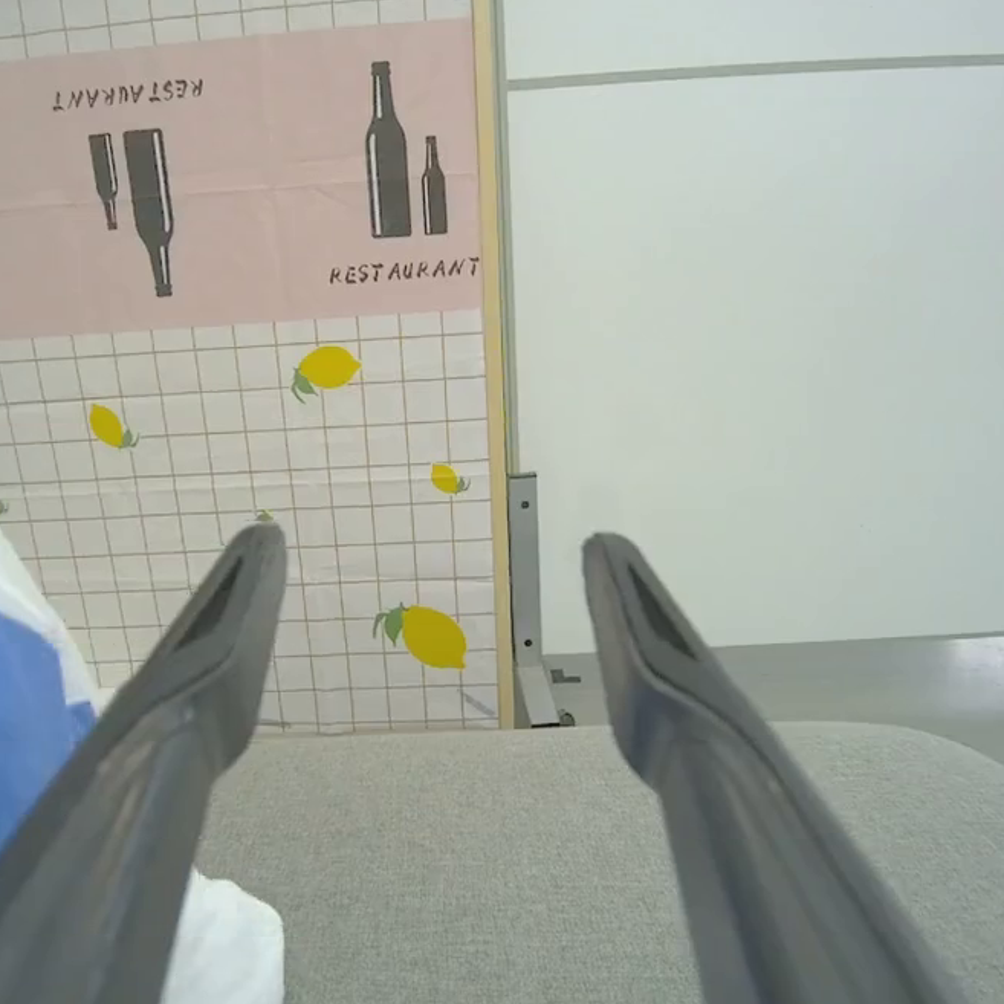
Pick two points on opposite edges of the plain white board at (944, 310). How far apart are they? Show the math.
True size ≈ 78.4 cm
Edges: (933, 71), (959, 631)
Size in the image = sqrt((959 - 933)^2 + (631 - 71)^2) = 561 px
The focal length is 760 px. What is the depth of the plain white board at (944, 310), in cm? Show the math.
Distance from the camera = focal length * true size / size in the image = 760 * 78.4 / 561 = 106.2 cm
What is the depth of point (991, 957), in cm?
29.2
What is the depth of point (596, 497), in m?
1.096
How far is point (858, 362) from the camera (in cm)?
102.8
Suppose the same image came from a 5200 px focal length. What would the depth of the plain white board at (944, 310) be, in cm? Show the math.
Distance from the camera = focal length * true size / size in the image = 5200 * 78.4 / 561 = 726.7 cm
